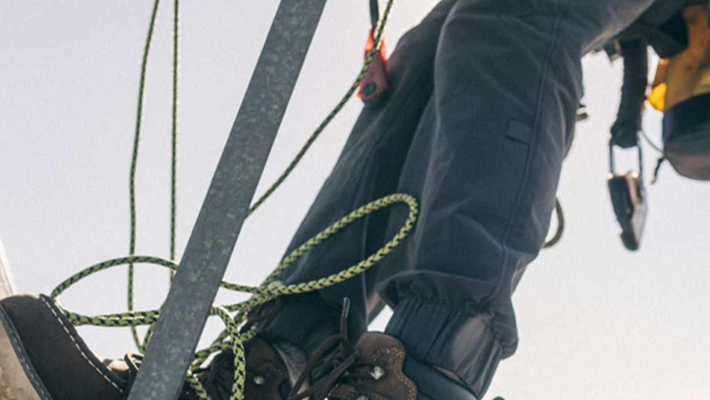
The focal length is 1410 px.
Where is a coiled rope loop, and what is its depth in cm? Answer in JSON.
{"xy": [244, 306], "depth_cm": 105.2}
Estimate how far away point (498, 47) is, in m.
1.110
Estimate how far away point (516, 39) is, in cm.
111.3
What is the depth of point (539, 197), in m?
1.069
